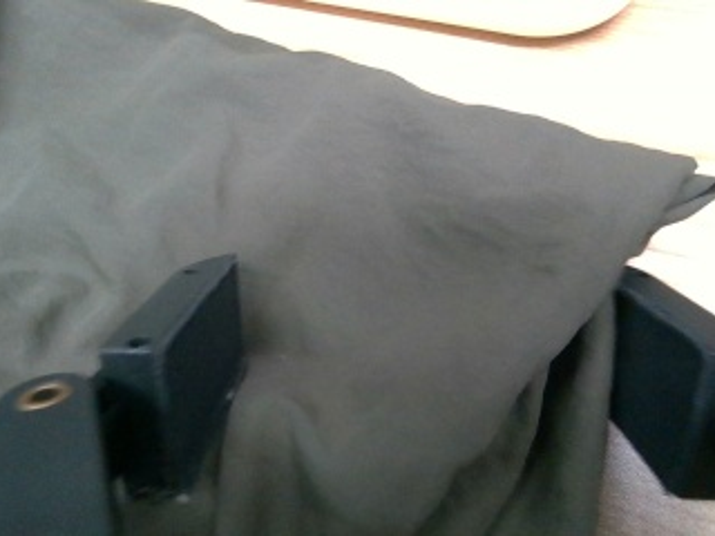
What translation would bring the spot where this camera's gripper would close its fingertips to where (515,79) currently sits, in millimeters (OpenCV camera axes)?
(40, -64, 36)

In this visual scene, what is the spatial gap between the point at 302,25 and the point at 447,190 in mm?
111

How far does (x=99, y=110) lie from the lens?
12.2 centimetres

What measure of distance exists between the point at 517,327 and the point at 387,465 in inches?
1.23

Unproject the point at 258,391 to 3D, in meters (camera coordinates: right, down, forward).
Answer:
(-0.018, 0.022, 0.086)

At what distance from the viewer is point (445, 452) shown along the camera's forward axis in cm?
7.8

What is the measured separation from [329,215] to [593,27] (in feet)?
0.403

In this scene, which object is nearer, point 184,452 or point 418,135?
point 184,452

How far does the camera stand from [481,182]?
9.2 centimetres

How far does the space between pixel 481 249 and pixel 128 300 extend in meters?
0.068

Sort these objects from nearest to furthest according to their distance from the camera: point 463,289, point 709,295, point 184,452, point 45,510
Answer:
point 45,510, point 184,452, point 463,289, point 709,295

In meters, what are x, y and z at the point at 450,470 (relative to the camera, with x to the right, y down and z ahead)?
(0.015, 0.032, 0.077)

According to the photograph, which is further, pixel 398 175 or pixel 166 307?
pixel 398 175

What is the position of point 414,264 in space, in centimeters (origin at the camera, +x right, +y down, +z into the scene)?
(1.1, -0.1, 9.1)

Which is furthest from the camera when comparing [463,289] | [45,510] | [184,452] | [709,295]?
[709,295]

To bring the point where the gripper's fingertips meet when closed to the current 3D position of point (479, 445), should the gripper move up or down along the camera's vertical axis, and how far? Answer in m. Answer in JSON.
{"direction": "down", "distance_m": 0.022}

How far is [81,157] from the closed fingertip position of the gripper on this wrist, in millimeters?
80

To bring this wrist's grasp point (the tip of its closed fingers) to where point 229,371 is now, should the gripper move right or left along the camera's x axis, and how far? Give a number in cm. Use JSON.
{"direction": "left", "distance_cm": 3.1}

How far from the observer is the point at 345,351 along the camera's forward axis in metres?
0.088

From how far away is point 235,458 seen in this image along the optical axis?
8.1 centimetres

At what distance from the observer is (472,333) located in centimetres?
8.4

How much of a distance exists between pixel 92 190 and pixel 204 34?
0.055 metres

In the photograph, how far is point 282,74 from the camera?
11.5cm

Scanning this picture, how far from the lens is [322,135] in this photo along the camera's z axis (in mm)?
103

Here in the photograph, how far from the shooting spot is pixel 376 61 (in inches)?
6.23
